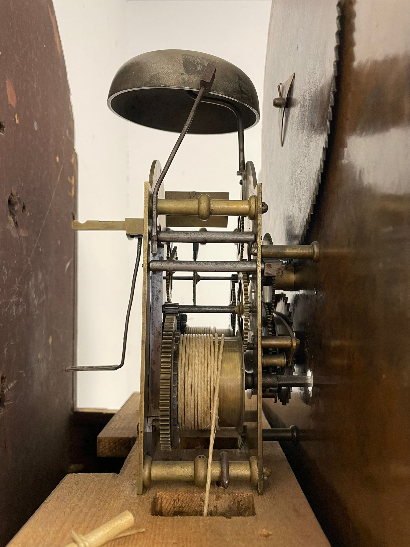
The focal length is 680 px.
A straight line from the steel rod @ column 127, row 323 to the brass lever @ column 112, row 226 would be 0.06 meters long.
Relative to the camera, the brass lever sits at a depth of 0.41 meters.
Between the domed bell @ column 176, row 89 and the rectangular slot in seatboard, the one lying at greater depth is the domed bell.
